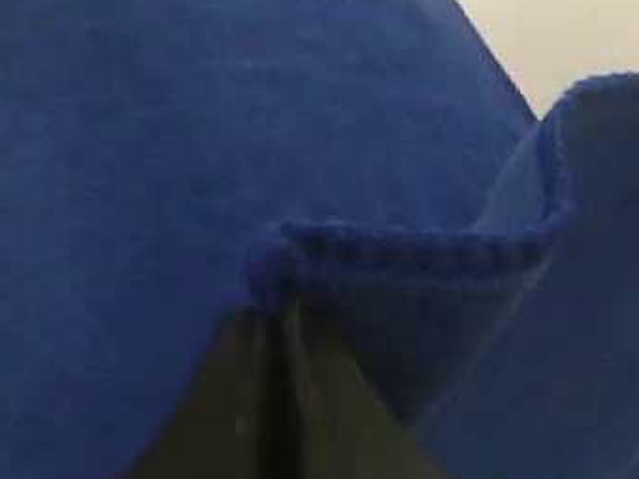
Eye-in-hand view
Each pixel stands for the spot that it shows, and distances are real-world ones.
The distance of the spot at (181, 123) from the spot at (189, 21) is about 4.9 cm.
Along the camera's viewing axis, the spot at (189, 21) is 37.0 cm out.
distance from the spot at (272, 317) to the spot at (266, 76) is roughly 27.2 cm
The spot at (76, 344) has a depth from the camera of 30.2 cm.
Between the spot at (212, 372) and the spot at (76, 344), the distance is 21.6 cm.
Checking the spot at (589, 61) against the spot at (181, 123), the one with less depth is the spot at (181, 123).
The spot at (272, 317) appears at a camera distance of 11.3 cm.
